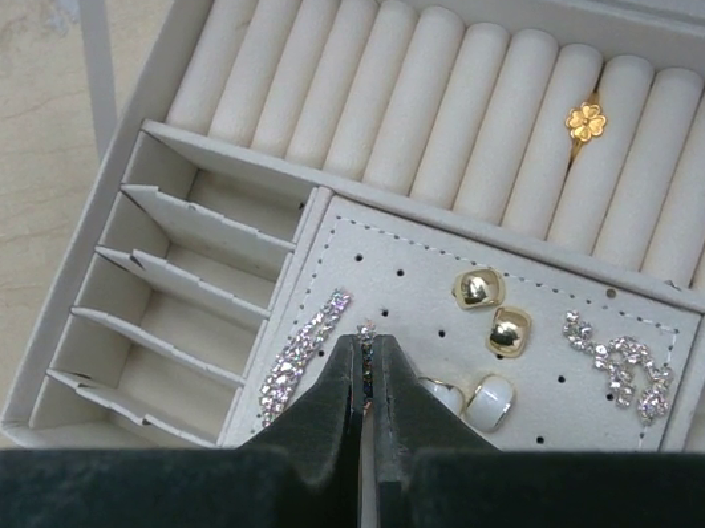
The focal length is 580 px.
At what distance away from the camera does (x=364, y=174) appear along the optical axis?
0.171 m

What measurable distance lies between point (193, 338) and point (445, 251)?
9.9 centimetres

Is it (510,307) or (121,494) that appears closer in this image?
(121,494)

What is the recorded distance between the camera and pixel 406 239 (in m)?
0.159

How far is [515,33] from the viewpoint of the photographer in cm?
16.9

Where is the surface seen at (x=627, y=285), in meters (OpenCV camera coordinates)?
(0.070, 0.006, 0.143)

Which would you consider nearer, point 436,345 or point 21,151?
point 436,345

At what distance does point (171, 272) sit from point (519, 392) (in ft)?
0.342

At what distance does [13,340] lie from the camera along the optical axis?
10.73 inches

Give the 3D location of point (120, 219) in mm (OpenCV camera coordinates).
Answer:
(-71, -14, 181)

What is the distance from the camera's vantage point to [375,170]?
16.9cm

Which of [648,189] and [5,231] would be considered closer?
[648,189]

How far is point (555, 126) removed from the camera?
6.33 inches

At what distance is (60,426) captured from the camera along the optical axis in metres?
0.179

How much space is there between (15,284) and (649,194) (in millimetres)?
272

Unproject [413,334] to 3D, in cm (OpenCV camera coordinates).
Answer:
(1.6, 1.9, 15.3)

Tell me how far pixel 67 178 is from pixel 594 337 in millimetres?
247

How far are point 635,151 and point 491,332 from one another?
64mm

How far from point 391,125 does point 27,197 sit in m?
0.202

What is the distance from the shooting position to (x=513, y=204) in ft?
0.528

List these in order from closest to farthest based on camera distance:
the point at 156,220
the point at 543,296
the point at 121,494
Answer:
the point at 121,494 → the point at 543,296 → the point at 156,220

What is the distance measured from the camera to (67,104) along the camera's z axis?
28.7 cm

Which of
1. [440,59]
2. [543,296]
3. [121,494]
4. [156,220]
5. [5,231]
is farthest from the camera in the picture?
[5,231]
